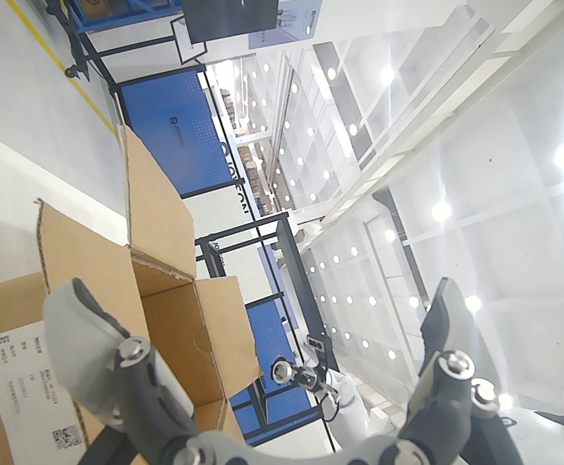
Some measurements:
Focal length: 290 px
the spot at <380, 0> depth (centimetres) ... 343
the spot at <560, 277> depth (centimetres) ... 378
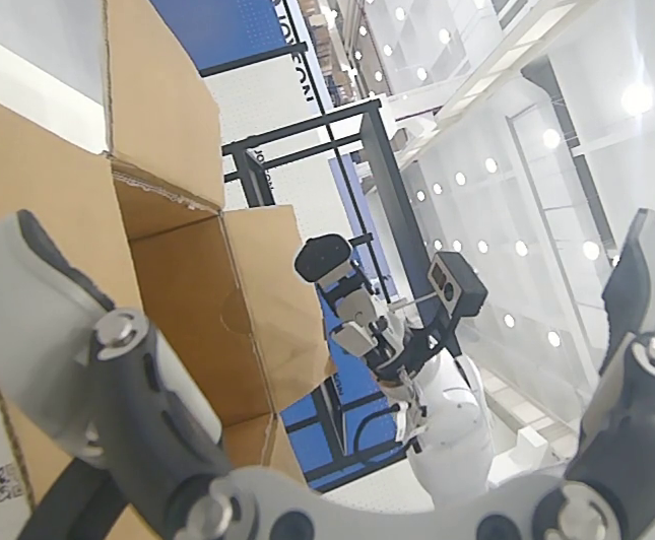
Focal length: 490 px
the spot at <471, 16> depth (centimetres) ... 554
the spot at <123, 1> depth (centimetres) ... 28
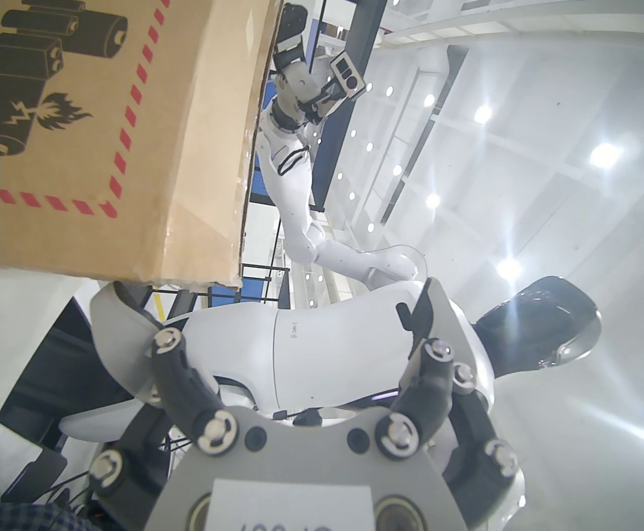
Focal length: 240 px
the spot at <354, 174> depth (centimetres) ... 657
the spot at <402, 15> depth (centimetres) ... 418
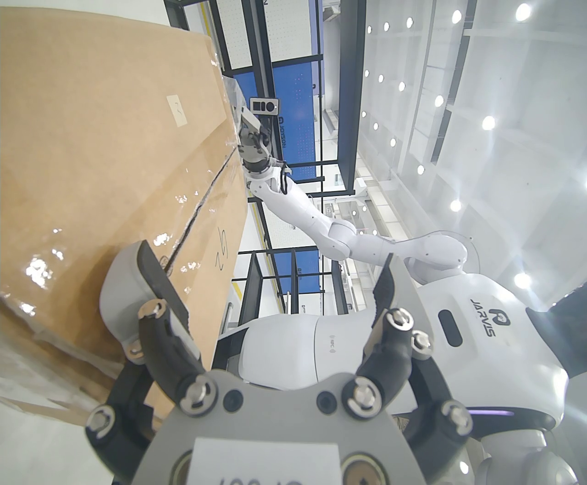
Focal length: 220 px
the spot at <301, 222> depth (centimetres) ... 58
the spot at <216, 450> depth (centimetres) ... 5
